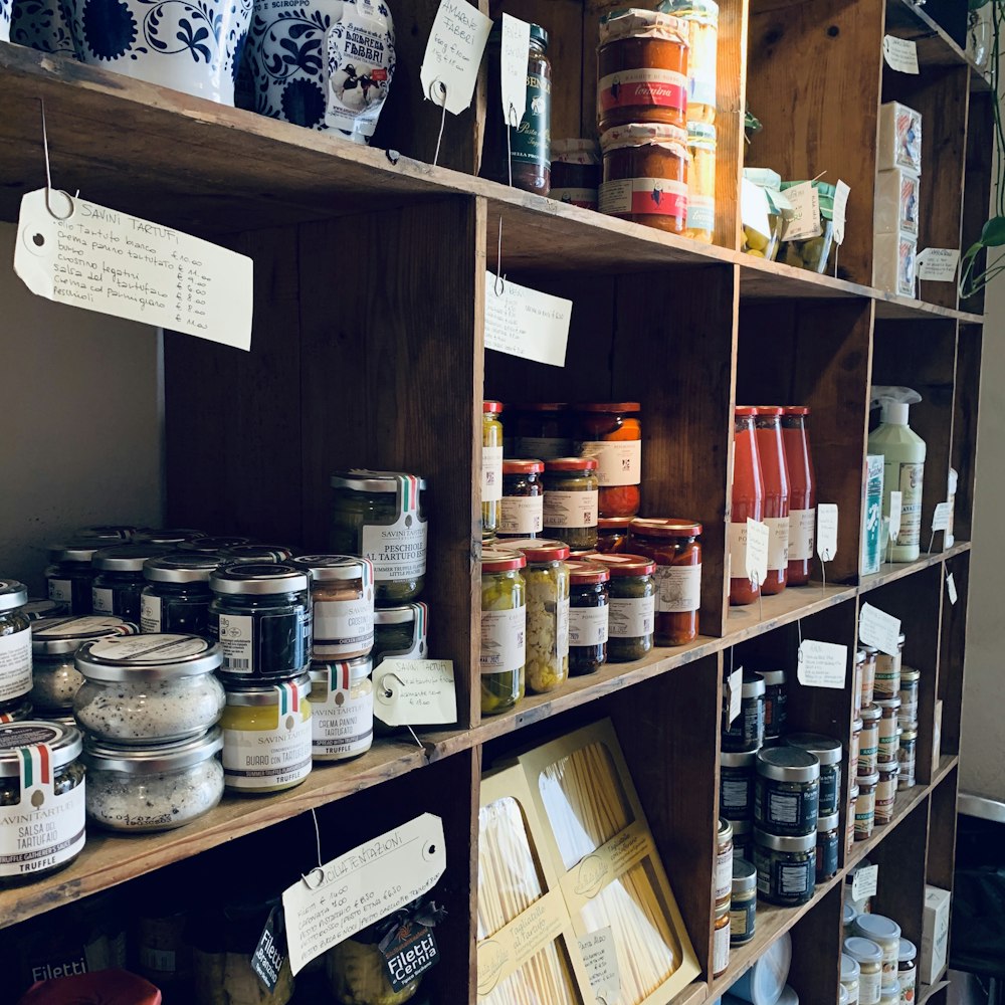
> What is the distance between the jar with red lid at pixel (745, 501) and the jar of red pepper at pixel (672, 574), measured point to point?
0.25 metres
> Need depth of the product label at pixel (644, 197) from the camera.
1.50 metres
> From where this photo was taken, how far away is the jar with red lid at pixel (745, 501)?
1.80 metres
